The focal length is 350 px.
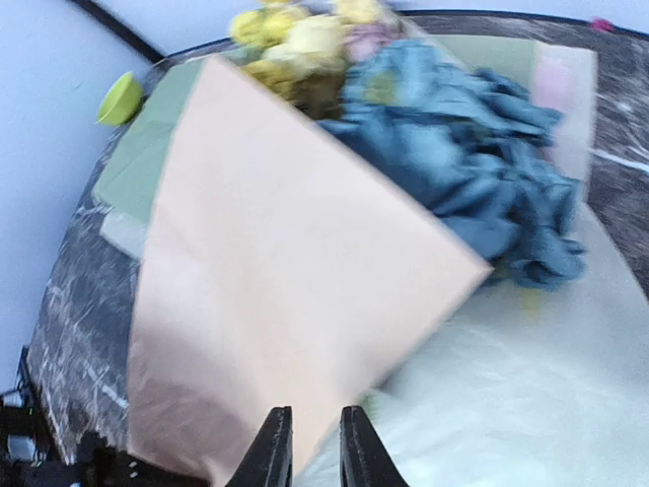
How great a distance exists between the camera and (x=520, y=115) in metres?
0.163

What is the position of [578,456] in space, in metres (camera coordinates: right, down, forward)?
(0.139, 0.112, 0.123)

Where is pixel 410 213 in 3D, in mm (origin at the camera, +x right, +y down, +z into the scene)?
(35, -11, 124)

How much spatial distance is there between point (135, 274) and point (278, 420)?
36.1 centimetres

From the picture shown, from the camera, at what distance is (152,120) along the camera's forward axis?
475mm

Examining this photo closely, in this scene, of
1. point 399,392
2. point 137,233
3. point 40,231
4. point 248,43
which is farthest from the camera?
point 40,231

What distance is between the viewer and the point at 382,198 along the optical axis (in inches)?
5.22

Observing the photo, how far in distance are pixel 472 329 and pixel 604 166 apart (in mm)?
138

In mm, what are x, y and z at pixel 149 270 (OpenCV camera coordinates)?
(-138, 22, 266)

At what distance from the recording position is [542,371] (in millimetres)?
153

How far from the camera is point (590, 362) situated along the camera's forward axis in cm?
13.9

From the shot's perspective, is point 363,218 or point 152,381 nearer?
point 363,218

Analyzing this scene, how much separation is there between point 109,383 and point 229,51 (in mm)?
488

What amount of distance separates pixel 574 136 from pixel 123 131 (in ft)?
2.256

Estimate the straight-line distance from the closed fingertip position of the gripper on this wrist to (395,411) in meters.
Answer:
0.111

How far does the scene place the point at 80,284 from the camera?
46.2 centimetres

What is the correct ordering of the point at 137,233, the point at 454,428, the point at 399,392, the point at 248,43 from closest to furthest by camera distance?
the point at 454,428 → the point at 399,392 → the point at 248,43 → the point at 137,233

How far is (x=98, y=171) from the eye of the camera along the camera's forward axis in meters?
0.573

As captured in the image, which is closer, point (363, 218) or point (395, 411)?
point (363, 218)

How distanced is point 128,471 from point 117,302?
23.8 centimetres

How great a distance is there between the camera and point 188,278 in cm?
24.0

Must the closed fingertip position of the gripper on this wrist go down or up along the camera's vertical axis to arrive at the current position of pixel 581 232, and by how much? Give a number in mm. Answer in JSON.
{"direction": "up", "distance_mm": 59}

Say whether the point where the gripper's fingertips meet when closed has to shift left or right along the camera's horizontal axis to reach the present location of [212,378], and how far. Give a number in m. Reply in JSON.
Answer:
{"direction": "left", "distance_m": 0.074}

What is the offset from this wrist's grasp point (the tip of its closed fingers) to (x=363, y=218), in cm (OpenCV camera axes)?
(1.9, -6.2, 4.5)

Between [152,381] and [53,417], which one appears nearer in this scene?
[152,381]

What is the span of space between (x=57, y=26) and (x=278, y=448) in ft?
2.665

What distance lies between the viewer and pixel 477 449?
6.13 inches
